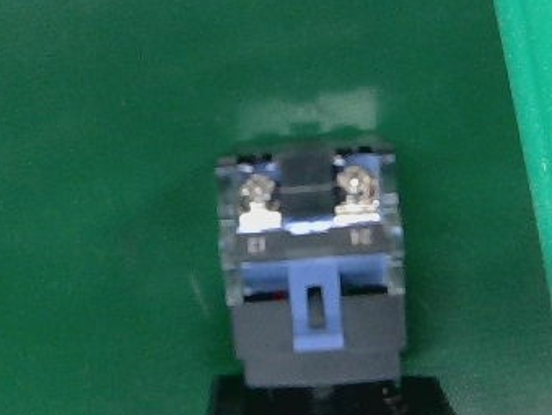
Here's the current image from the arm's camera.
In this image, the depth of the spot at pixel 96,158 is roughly 14.5 centimeters.
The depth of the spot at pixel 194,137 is 14.5 centimeters.
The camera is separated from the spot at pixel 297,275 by 13.1 centimeters.
